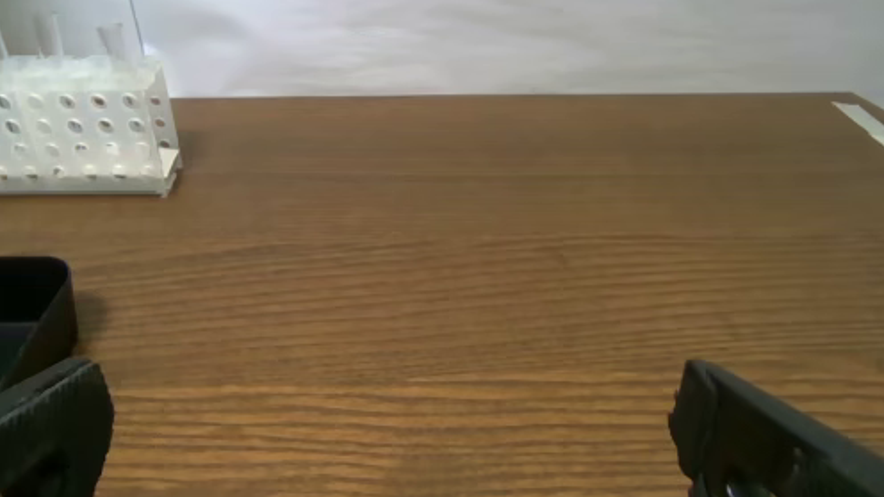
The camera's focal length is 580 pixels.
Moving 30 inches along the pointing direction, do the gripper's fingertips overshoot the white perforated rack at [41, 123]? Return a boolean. True
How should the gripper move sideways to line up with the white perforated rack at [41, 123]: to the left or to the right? left
